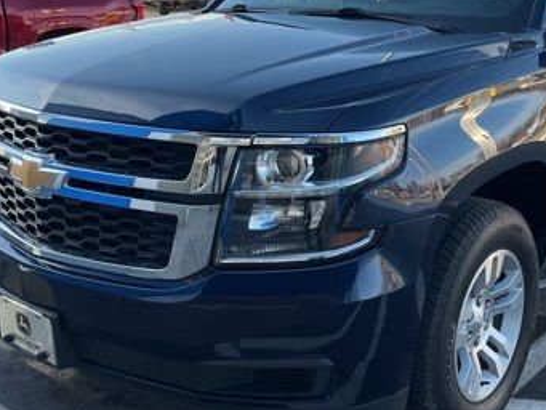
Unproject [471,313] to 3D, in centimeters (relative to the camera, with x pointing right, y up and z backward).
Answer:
(70, -38, -289)

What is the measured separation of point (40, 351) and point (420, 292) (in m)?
1.21

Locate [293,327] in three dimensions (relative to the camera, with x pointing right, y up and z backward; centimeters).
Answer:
(6, -33, -230)

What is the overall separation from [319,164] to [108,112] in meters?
0.66

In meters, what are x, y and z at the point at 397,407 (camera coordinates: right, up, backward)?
(0.38, -0.61, -2.51)

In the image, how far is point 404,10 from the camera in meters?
3.53

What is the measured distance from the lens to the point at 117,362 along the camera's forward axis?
2567 mm

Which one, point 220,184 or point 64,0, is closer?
point 220,184

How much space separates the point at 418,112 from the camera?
249cm

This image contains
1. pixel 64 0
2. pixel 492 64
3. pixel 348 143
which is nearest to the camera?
pixel 348 143

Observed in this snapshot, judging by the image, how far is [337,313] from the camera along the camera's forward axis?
7.52 feet

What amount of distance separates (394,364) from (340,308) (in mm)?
288

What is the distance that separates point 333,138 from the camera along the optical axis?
7.56ft

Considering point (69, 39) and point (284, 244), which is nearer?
point (284, 244)

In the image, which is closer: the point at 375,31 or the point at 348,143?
the point at 348,143

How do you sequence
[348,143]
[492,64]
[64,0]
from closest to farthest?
[348,143] < [492,64] < [64,0]

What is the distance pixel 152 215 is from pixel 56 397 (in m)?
1.31

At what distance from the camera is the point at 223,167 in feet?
7.61

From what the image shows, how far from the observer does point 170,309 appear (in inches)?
93.5

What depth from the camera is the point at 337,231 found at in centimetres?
231

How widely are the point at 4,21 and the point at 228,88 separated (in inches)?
293

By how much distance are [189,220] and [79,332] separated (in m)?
0.53

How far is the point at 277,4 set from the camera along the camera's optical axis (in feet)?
13.1
